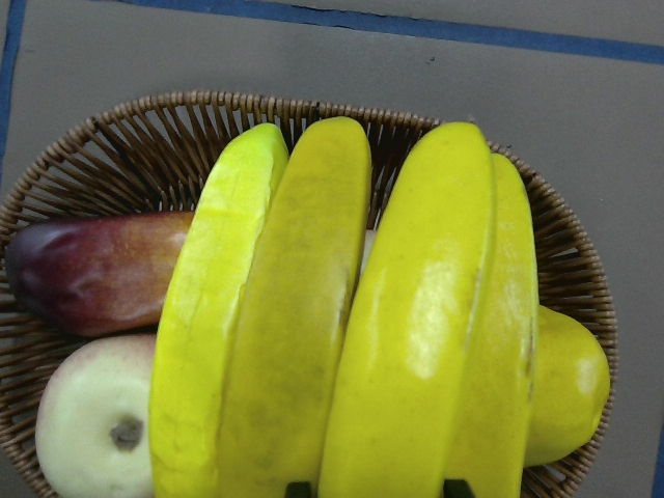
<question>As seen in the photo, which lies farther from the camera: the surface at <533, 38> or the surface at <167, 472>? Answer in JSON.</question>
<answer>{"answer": "surface at <533, 38>"}</answer>
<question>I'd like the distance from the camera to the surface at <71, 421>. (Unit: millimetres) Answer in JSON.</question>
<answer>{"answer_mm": 197}</answer>
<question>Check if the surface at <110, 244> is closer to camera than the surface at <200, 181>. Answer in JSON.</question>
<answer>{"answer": true}</answer>
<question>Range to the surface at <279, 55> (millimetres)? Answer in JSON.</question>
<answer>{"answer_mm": 272}</answer>
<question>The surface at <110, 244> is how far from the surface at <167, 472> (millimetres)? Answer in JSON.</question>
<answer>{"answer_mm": 101}</answer>
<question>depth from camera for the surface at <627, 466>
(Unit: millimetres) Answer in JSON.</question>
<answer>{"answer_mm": 266}</answer>
